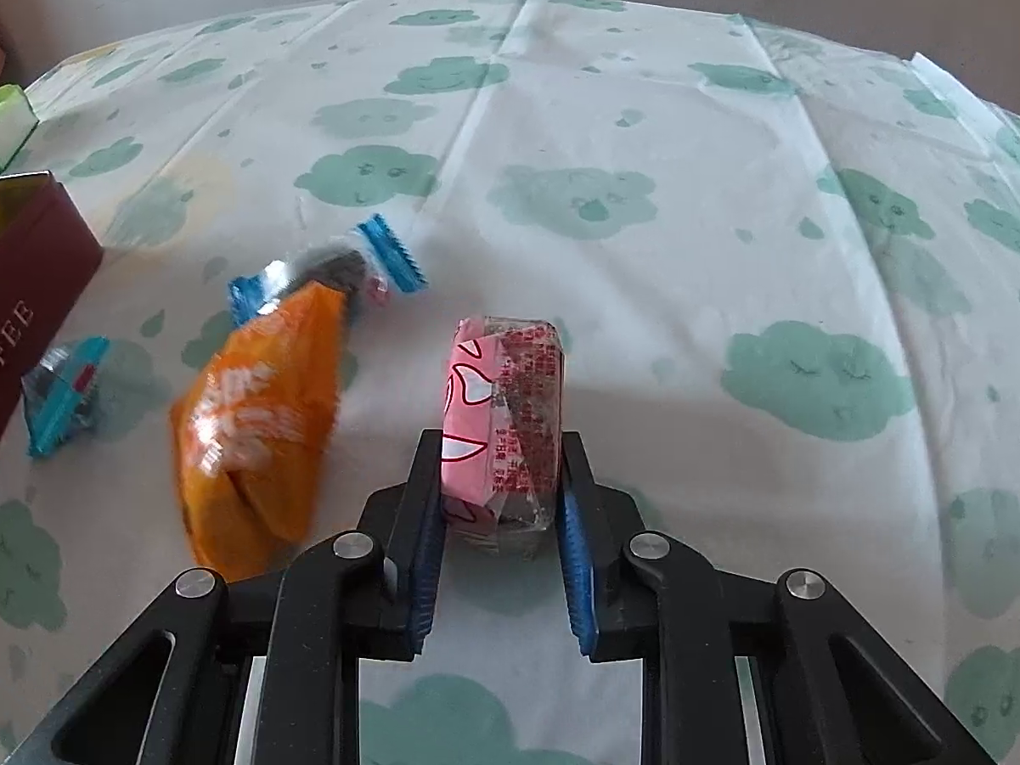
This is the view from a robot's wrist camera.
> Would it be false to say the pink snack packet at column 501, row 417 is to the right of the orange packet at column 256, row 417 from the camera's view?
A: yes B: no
B
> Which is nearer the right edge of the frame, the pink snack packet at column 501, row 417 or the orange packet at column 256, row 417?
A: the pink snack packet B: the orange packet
A
